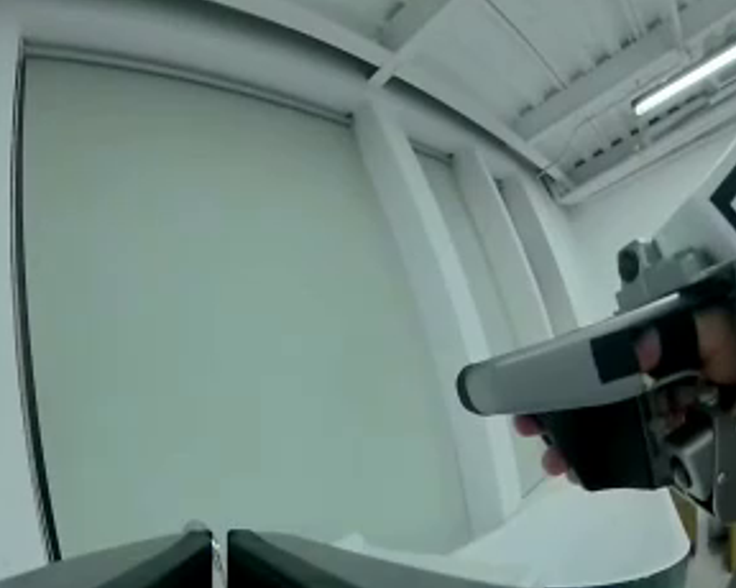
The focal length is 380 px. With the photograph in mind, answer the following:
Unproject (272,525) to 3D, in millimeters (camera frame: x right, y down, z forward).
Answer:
(-226, 634, 923)

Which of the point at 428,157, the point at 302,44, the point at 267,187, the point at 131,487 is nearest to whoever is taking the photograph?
the point at 131,487

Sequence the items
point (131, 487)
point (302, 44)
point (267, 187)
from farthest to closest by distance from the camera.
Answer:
point (302, 44) → point (267, 187) → point (131, 487)

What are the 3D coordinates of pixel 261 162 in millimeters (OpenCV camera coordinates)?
(-388, -528, 1469)

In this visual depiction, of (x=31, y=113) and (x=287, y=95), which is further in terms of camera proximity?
(x=287, y=95)

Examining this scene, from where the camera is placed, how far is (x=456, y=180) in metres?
2.855

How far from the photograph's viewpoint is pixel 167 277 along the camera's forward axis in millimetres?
979

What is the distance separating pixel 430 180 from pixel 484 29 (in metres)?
0.972

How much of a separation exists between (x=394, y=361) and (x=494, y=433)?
1.836 feet

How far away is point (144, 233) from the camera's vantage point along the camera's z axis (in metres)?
0.977

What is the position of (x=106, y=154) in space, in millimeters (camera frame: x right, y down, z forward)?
(-761, -466, 981)

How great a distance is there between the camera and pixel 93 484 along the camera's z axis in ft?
2.077

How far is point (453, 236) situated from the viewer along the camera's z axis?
2.438m

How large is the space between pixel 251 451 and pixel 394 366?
738 millimetres

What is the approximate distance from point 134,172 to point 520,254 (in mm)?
2314

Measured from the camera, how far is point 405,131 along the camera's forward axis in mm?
2451

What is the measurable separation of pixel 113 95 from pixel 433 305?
1.536 metres

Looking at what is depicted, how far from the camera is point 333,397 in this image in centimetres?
126.5

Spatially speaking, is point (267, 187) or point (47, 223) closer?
point (47, 223)

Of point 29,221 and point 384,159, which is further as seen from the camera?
point 384,159

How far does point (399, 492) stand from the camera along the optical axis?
4.397 feet

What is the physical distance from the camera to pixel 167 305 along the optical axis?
0.945 meters

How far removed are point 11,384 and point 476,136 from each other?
318.1cm
